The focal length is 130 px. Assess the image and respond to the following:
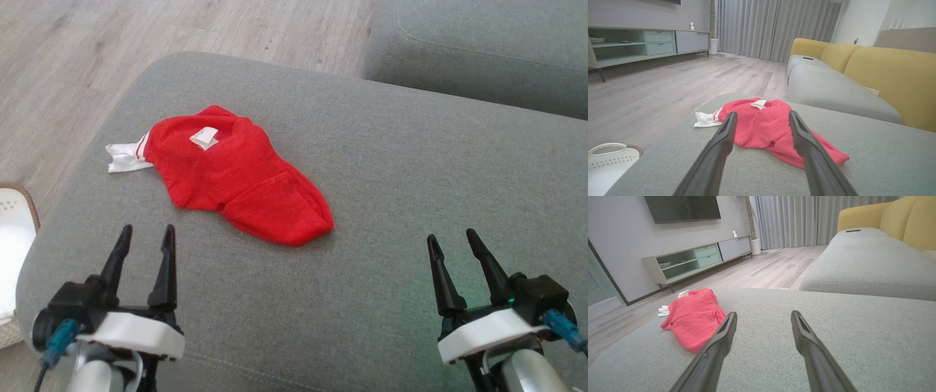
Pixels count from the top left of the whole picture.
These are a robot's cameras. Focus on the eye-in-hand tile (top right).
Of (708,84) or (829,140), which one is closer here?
(829,140)

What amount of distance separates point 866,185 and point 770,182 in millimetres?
174

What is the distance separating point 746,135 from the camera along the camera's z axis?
0.903ft

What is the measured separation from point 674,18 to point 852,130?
9.746 feet

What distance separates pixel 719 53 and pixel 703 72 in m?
1.94

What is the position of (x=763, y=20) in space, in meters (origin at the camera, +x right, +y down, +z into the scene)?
(0.036, -2.130, 3.352)

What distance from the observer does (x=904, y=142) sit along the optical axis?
1.146 ft

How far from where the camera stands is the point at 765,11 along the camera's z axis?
10.702 ft

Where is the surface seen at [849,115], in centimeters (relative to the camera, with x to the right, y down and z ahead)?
(31.9, 4.2, 48.2)

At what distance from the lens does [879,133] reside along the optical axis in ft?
1.24

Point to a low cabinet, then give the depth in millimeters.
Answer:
[643,44], 1472 millimeters

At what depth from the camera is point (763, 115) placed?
0.29 m

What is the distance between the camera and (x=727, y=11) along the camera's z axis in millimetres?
3395

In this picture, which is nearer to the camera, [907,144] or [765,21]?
[907,144]

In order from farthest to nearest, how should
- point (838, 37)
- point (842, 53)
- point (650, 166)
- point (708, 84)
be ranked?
1. point (838, 37)
2. point (842, 53)
3. point (708, 84)
4. point (650, 166)

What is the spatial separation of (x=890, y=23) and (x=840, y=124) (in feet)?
6.24

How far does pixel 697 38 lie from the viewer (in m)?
2.35

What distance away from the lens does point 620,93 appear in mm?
1068
